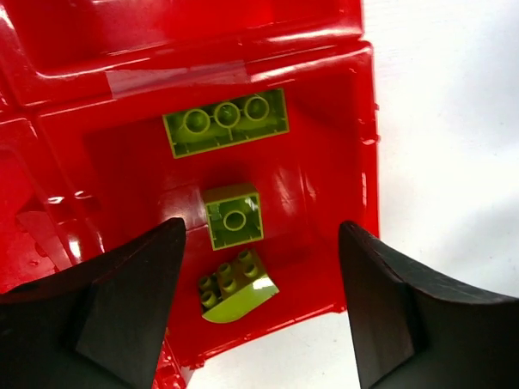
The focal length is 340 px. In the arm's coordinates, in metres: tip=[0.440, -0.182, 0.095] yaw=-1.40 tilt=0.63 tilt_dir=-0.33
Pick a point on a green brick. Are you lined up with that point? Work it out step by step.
Green brick: at (256, 116)
Where the gripper would land if lowered vertically: (232, 189)
Gap right in the image ~ 0.012 m
Gap up in the image ~ 0.043 m
Image right, in the arm's axes = (cos(yaw), sin(yaw)) = (cos(-1.40), sin(-1.40)) = (0.170, -0.985)
Image up, in the arm's axes = (-sin(yaw), cos(yaw)) = (0.985, 0.170)
Move = gap right * image right + gap up * image up = 0.012 * (0.170, -0.985) + 0.043 * (0.985, 0.170) = (0.044, -0.005) m
New position = tip + move = (0.440, -0.182) + (0.044, -0.005) = (0.484, -0.187) m
Distance to move = sqrt(0.044**2 + (-0.005)**2) = 0.044 m
Lined up (within 0.02 m)? 0.044 >= 0.02, so no
